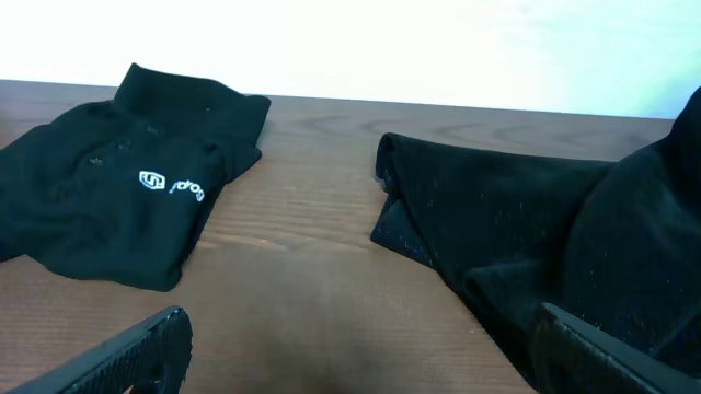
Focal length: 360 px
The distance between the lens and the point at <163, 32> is 20.9 inches.
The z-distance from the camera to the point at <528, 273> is 12.2 inches.
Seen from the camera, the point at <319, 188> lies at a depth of 15.8 inches.
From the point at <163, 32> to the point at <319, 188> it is 14.5 inches.
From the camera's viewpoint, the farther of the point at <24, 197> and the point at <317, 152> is the point at <317, 152>.
